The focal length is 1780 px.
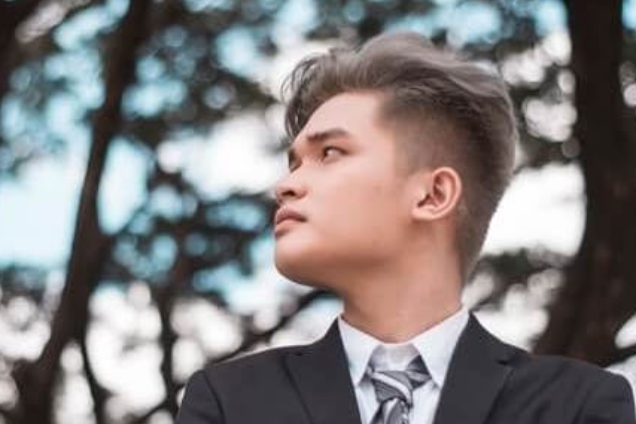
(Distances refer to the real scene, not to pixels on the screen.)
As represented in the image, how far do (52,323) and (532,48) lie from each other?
2.22 meters

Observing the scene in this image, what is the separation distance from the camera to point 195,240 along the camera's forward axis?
795cm

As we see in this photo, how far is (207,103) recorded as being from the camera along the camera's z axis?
7.99 m

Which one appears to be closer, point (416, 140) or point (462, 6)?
point (416, 140)

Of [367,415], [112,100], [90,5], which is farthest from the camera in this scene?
[90,5]

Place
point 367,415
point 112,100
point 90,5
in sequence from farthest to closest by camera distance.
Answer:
point 90,5 > point 112,100 > point 367,415

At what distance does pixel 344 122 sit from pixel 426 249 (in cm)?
19

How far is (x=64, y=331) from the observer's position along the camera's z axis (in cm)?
617

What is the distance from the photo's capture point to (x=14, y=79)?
323 inches

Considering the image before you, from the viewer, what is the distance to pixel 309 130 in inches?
85.9

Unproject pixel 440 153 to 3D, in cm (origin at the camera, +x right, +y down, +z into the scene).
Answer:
(15, -7, 218)

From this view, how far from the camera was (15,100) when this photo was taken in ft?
27.3

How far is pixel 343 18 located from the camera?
24.9 feet

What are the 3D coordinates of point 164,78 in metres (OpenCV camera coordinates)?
(-0.69, -0.60, 7.99)

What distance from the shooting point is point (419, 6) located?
7259 millimetres

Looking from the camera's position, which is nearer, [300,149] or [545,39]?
[300,149]

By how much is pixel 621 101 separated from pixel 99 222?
208 cm

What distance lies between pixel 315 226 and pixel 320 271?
5 cm

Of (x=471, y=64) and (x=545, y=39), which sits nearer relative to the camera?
(x=471, y=64)

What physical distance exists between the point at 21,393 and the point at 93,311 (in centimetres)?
192

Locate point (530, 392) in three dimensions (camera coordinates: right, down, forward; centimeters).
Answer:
(24, 20, 199)

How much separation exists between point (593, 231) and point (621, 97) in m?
0.42

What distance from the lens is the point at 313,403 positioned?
6.50 ft
